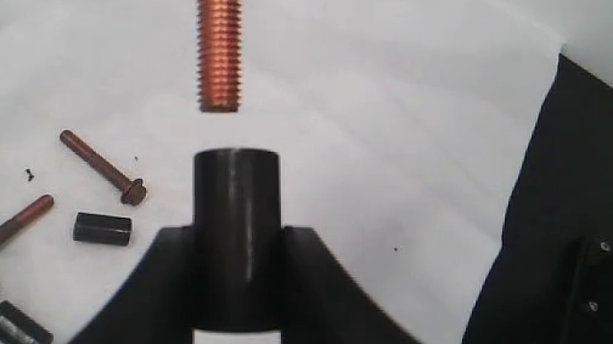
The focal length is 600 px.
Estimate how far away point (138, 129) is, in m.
0.441
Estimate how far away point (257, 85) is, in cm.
51.1
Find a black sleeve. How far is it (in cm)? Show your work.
Pixel: (238, 237)
Edge pixels: (236, 148), (236, 332)
Size in pixels = 332 − 148 = 184 px
True size ≈ 3.4 cm
Distance from the camera = focal length × true size ÷ size in pixels = 600 × 3.4 ÷ 184 = 11.1 cm
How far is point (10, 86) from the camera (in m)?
0.429
